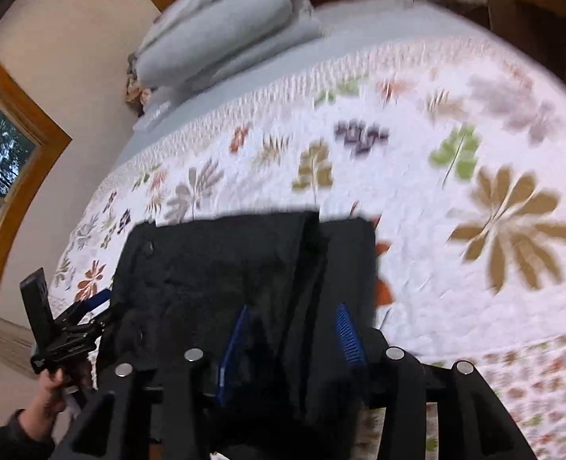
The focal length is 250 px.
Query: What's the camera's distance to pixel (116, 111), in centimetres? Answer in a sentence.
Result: The depth is 153.0 cm.
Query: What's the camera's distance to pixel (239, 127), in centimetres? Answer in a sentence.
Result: The depth is 54.2 cm.
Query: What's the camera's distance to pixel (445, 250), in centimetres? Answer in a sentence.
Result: The depth is 17.7 cm.
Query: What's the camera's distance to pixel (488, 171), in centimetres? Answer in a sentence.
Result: The depth is 18.6 cm.
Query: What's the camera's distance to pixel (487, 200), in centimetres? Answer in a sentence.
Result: The depth is 17.4 cm.
